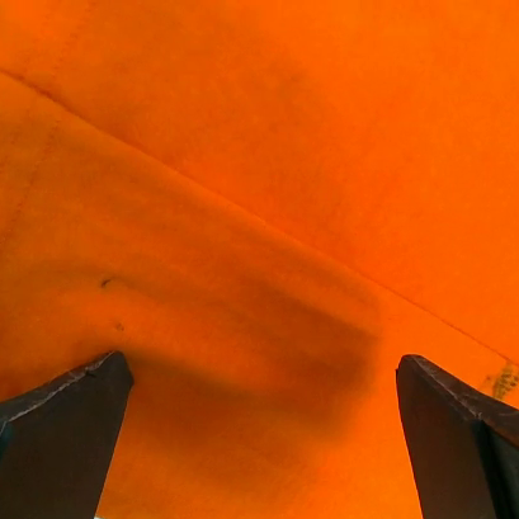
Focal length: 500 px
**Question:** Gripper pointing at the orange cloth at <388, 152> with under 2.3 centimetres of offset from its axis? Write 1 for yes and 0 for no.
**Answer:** 0

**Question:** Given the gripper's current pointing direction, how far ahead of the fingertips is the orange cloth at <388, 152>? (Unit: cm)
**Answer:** Approx. 5.3 centimetres

